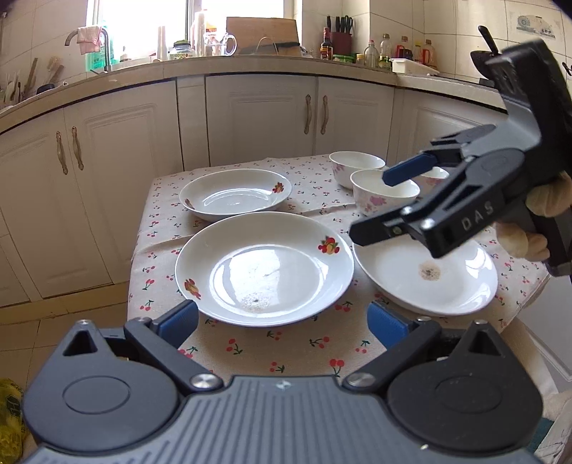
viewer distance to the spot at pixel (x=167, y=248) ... 333 mm.
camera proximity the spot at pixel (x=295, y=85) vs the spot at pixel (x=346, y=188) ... The spot at pixel (x=346, y=188).
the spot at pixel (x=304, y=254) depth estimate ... 322 mm.
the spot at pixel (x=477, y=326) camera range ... 77 mm.
